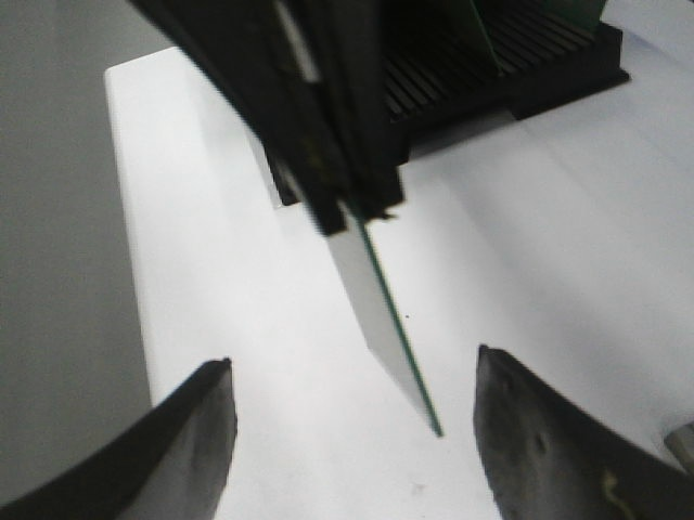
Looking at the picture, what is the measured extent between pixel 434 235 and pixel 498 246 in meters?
0.038

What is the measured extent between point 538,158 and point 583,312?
12.0 centimetres

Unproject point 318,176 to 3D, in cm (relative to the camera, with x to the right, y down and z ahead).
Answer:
(-0.4, -1.3, 9.3)

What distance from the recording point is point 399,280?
12.34 inches

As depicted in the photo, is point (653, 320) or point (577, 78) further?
point (577, 78)

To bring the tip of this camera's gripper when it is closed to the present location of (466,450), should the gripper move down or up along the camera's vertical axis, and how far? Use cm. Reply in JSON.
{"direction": "down", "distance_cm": 6.2}

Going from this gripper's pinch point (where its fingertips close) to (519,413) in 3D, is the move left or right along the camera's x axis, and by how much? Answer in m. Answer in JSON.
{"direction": "right", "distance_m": 0.026}

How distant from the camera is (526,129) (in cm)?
37.9

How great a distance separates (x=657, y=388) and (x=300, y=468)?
17.2 centimetres

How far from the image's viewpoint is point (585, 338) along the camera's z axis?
0.902 ft

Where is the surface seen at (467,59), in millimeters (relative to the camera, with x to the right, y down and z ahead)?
(89, -136, 386)

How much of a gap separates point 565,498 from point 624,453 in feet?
0.035

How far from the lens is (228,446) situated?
107 mm

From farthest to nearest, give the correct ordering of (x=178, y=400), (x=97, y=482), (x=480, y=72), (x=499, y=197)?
(x=480, y=72) → (x=499, y=197) → (x=178, y=400) → (x=97, y=482)

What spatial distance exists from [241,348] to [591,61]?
30.7 centimetres

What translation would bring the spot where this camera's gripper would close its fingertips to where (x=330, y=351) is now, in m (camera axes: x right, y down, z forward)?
(-0.010, 0.025, 0.174)

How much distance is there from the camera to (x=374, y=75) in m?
0.092

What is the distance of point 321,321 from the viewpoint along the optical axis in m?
0.303

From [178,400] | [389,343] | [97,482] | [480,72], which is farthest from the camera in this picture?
[480,72]

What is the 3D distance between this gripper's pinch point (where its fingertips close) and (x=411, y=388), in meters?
0.030

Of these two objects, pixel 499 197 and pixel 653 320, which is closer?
pixel 653 320

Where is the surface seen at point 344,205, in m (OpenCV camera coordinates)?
(0.000, -0.008, 0.102)

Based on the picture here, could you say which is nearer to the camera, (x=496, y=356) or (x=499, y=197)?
(x=496, y=356)

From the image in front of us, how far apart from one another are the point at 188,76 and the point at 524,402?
0.466 m

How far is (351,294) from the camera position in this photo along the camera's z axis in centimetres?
16.6

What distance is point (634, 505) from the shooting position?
2.43 inches

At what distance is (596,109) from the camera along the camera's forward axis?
381 mm
